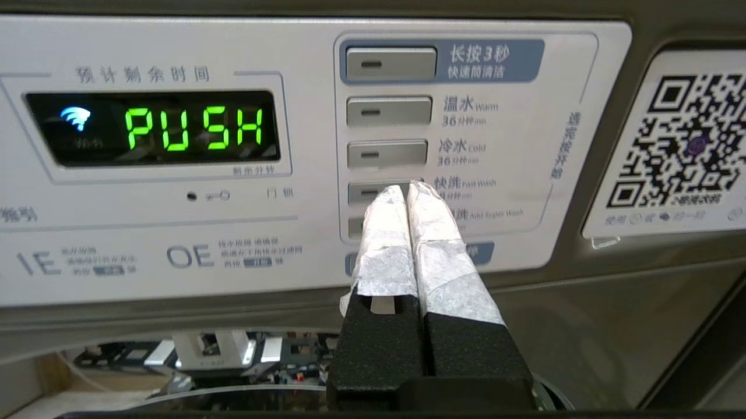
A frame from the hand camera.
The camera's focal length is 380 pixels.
**Question:** Would the display be on the right or left hand side of a person facing the camera head-on? Return JSON.
**Answer:** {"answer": "right"}

**Question:** Horizontally in the camera view, the space between the display and the lowest grey button at column 371, row 111 lies on which side of the display, right or left? Return JSON.
**Answer:** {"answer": "right"}

**Question:** Would a sticker reading 'bigger of the pair' be misplaced if it went on the display rather than the lowest grey button at column 371, row 111? Return JSON.
**Answer:** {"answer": "no"}

